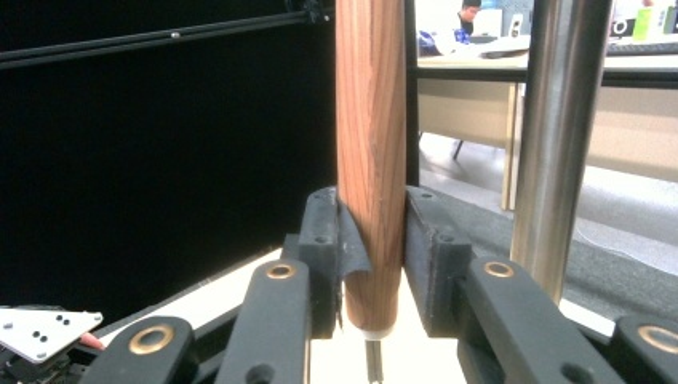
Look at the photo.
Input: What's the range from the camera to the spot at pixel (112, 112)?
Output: 23 inches
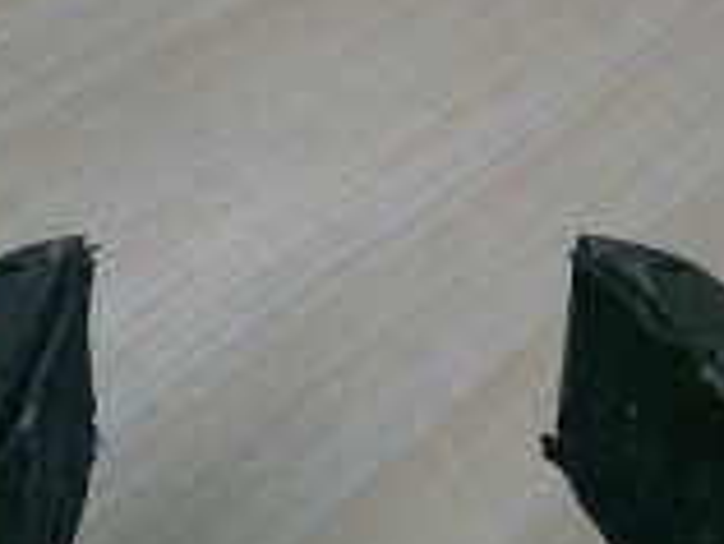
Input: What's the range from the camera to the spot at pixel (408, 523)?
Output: 6 inches
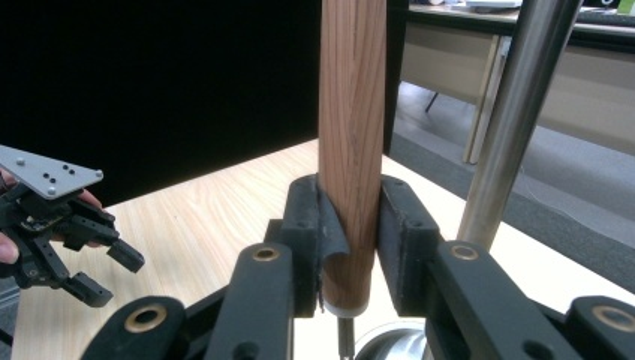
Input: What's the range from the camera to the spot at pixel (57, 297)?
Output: 15 inches
